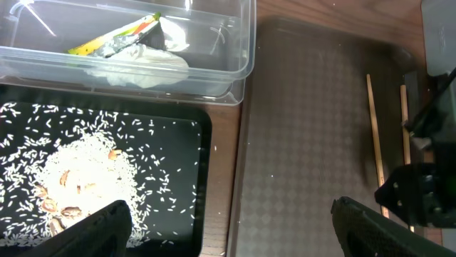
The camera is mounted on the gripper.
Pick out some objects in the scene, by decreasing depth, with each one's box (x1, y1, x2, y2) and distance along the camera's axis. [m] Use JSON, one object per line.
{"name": "wooden chopstick", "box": [367, 74, 389, 218], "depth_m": 0.372}
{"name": "clear plastic container", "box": [0, 0, 256, 105], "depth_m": 0.349}
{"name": "dark brown tray", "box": [228, 19, 418, 257], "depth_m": 0.346}
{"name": "black tray", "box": [0, 85, 212, 256], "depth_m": 0.316}
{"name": "white plastic bag", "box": [86, 44, 189, 89], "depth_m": 0.284}

